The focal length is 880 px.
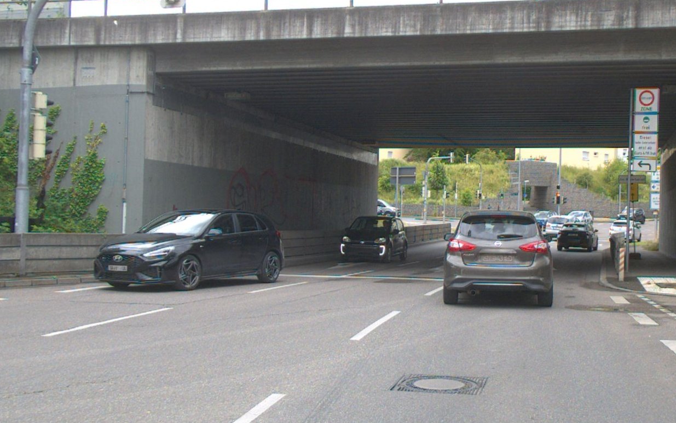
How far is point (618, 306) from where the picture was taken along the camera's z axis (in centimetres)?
1424

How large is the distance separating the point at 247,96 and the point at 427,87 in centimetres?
563

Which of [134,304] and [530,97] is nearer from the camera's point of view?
[134,304]

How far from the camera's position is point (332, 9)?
75.4 feet

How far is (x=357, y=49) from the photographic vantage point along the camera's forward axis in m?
22.6

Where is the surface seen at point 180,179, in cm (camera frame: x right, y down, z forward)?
(-449, -86, 2560)

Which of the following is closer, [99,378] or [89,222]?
[99,378]

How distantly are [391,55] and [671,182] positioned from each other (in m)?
18.8

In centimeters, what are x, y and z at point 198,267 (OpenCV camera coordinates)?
(-253, 97, 1640)

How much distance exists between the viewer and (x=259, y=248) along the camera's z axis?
1828cm

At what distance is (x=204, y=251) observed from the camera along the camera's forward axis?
54.6ft

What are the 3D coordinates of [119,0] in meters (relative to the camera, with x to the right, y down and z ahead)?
(-5.78, -5.33, 23.85)

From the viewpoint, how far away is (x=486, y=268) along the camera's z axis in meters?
13.3

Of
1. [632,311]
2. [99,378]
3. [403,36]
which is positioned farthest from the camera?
[403,36]

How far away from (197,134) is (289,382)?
19660mm

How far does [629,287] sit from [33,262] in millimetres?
11929

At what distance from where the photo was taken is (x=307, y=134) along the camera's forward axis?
36272 mm

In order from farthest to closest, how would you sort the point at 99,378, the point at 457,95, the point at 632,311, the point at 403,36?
the point at 457,95 → the point at 403,36 → the point at 632,311 → the point at 99,378

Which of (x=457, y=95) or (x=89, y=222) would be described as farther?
(x=457, y=95)

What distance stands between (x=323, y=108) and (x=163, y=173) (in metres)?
7.49

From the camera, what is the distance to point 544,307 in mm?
13697

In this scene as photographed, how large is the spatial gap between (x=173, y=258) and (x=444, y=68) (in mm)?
9247

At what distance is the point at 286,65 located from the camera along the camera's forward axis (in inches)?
913
